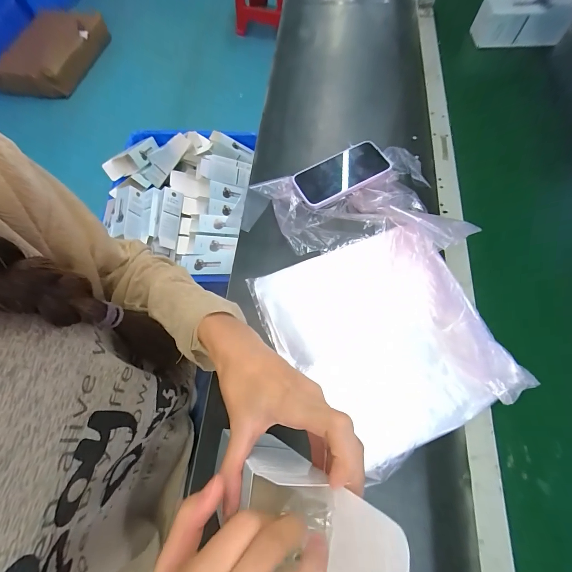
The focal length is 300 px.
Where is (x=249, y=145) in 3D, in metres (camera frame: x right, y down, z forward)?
(-0.136, -0.516, 1.114)

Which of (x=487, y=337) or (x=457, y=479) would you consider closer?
(x=457, y=479)

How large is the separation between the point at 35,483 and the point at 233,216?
2.765 ft

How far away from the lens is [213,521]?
0.18 m

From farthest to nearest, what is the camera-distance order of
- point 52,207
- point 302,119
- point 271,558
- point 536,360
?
1. point 536,360
2. point 302,119
3. point 52,207
4. point 271,558

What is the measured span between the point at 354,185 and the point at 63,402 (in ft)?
1.45

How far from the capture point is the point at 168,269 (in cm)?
36.1

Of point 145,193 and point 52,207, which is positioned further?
point 145,193

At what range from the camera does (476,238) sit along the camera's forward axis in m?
0.97

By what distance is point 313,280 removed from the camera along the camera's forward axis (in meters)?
0.43

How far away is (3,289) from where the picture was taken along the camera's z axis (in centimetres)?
17.5

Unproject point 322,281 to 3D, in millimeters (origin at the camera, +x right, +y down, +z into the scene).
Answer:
(51, -6, 425)

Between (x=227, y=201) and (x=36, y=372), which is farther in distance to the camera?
(x=227, y=201)

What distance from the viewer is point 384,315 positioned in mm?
392

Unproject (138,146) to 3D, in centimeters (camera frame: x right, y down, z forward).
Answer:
(-50.1, -47.3, 103.1)

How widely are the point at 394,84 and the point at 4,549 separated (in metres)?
0.85

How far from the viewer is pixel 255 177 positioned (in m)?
0.51

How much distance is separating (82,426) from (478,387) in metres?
0.39

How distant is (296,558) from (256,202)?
17.33 inches

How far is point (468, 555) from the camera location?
0.975 ft

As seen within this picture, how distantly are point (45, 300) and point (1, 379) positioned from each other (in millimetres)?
51

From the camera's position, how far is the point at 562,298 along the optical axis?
2.806ft

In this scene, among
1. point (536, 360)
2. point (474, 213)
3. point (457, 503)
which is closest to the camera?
point (457, 503)
